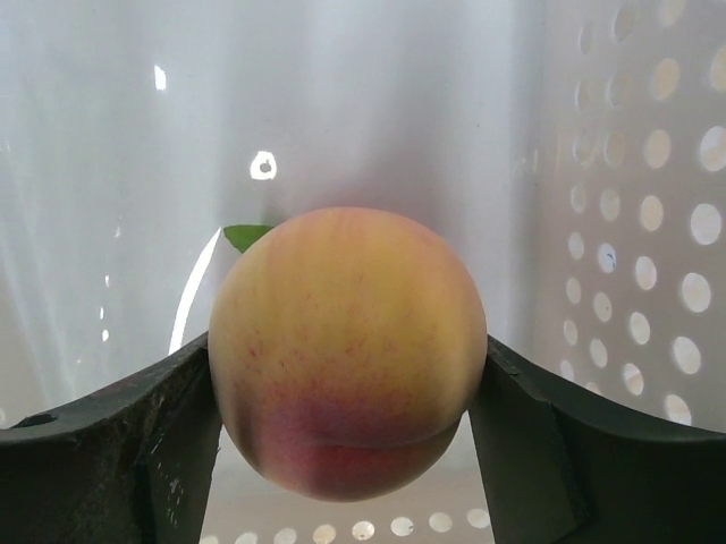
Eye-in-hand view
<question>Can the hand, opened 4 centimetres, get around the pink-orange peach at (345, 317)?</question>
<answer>no</answer>
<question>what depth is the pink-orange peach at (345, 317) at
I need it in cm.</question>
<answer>The camera is 9.3 centimetres from the pink-orange peach at (345, 317).</answer>
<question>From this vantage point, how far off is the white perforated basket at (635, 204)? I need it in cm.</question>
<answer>Close to 11.1 centimetres.</answer>
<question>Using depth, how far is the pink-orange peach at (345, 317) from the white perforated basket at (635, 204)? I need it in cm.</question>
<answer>~7.9 centimetres</answer>
